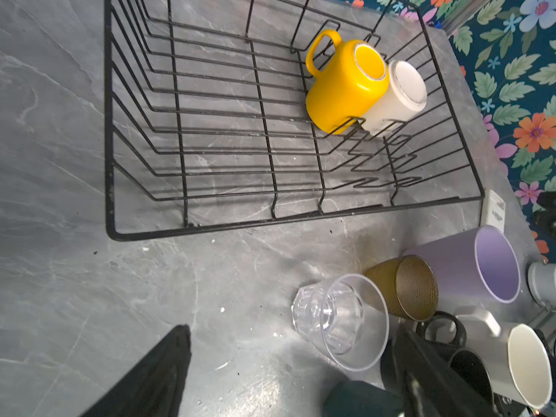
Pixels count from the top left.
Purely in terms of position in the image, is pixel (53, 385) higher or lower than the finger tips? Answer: In the image, pixel (53, 385) appears lower than the finger tips.
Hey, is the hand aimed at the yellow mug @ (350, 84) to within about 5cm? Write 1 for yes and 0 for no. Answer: 0
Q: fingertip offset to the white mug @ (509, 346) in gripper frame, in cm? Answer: Move 26.2cm right, 19.5cm down and 12.6cm forward.
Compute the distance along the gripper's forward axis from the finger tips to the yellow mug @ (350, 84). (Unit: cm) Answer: Around 26.5cm to go.
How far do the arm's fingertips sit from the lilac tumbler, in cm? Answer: About 28.8cm.
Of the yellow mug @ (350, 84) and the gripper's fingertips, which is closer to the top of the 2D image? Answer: The yellow mug @ (350, 84) is closer to the top edge than the gripper's fingertips.
